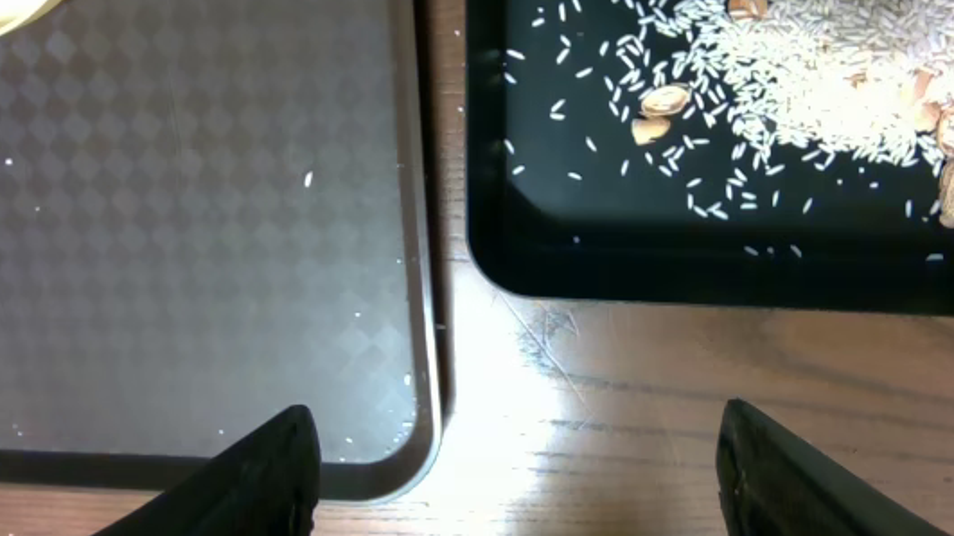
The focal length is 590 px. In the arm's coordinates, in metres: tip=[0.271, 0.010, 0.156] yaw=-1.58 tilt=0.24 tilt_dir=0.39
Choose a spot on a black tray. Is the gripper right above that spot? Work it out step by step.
Black tray: at (602, 236)
Spot straight below the gripper: (545, 242)
Gap right in the image ~ 0.025 m
Gap up in the image ~ 0.003 m
Image right, in the arm's axes = (cos(yaw), sin(yaw)) = (cos(-1.58), sin(-1.58)) = (-0.009, -1.000)
Image up, in the arm's axes = (-sin(yaw), cos(yaw)) = (1.000, -0.009)
Move = gap right * image right + gap up * image up = 0.025 * (-0.009, -1.000) + 0.003 * (1.000, -0.009) = (0.003, -0.025) m
Target = tip + move = (0.271, 0.010) + (0.003, -0.025) = (0.274, -0.015) m
Distance to move = sqrt(0.003**2 + (-0.025)**2) = 0.025 m
Lined up (within 0.02 m)? 0.025 >= 0.02, so no
